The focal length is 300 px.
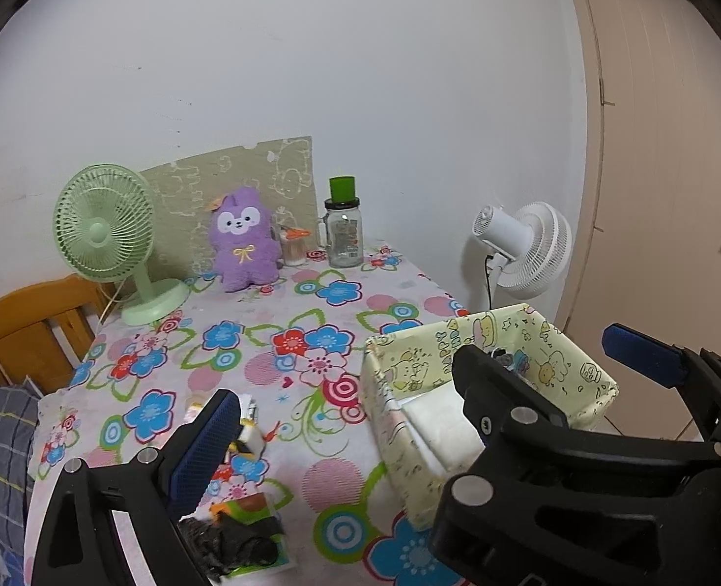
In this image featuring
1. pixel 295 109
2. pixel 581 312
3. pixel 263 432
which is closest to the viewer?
pixel 263 432

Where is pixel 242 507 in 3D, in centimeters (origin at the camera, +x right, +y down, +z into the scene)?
(-9.8, 17.6, 19.0)

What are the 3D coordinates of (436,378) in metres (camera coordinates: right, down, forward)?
(0.081, 0.090, 0.303)

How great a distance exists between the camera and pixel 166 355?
0.405 meters

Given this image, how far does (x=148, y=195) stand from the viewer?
15.42 inches

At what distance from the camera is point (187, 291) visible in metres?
0.582

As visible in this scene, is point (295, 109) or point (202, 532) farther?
point (295, 109)

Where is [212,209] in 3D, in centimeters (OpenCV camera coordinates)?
(-31.7, -18.3, 57.8)

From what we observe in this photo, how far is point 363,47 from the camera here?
1.787 ft

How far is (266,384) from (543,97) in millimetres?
1146

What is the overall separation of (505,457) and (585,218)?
1294 millimetres

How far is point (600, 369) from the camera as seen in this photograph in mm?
202

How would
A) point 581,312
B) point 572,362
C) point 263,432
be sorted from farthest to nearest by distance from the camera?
point 581,312
point 263,432
point 572,362

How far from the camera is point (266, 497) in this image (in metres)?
0.204

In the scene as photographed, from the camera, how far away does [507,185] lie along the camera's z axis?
85.2 cm

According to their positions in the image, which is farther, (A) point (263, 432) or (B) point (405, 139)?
(B) point (405, 139)

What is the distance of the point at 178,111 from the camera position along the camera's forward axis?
0.484 metres

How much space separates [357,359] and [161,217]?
55.9cm

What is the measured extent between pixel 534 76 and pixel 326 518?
120.2 centimetres

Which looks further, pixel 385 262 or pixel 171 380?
pixel 385 262

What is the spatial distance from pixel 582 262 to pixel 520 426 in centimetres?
130.9

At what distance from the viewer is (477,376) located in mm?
87

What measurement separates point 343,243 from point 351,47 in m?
0.481
